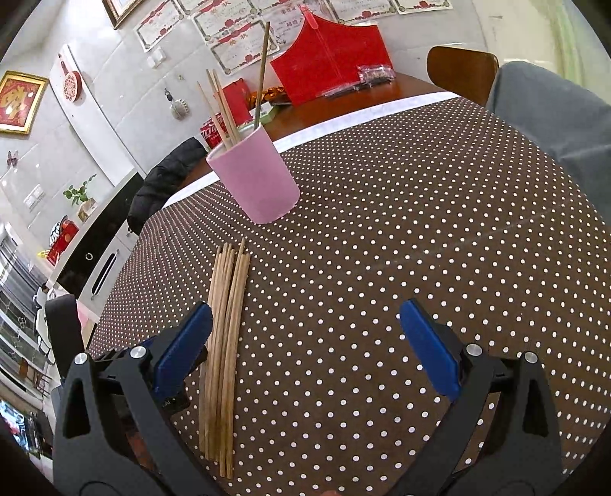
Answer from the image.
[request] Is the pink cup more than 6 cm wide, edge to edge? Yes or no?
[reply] Yes.
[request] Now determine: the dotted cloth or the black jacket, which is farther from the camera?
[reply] Probably the black jacket.
